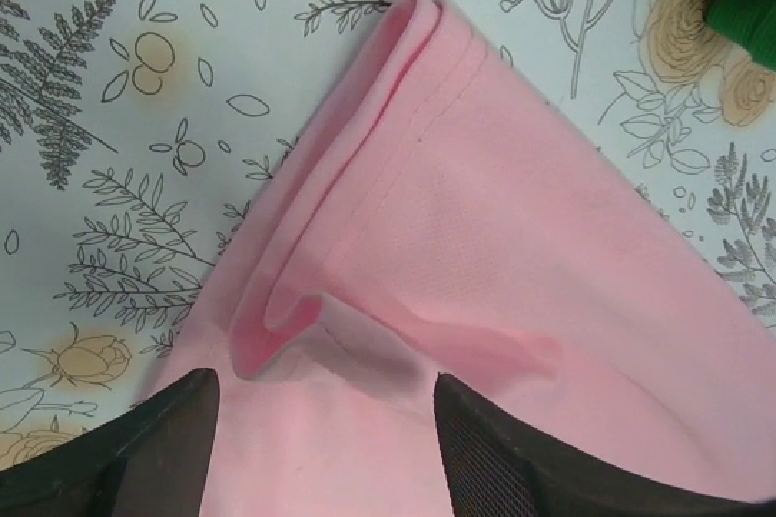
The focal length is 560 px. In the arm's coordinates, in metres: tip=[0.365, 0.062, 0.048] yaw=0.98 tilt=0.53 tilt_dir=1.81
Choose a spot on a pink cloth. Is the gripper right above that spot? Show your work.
Pink cloth: at (441, 226)
Going straight down, the gripper lands at: (298, 349)
Error right in the image ≈ 0.047 m
Error up in the image ≈ 0.030 m
Image right, in the arm's axes = (cos(yaw), sin(yaw)) = (cos(0.98), sin(0.98)) = (0.557, 0.830)
Image up, in the arm's axes = (-sin(yaw), cos(yaw)) = (-0.830, 0.557)
Move = error right * image right + error up * image up = 0.047 * (0.557, 0.830) + 0.030 * (-0.830, 0.557) = (0.001, 0.056) m
Target = tip + move = (0.365, 0.062) + (0.001, 0.056) = (0.366, 0.118) m
Distance to move = sqrt(0.001^2 + 0.056^2) = 0.056 m
Lined up (within 0.02 m)? 0.056 >= 0.02, so no
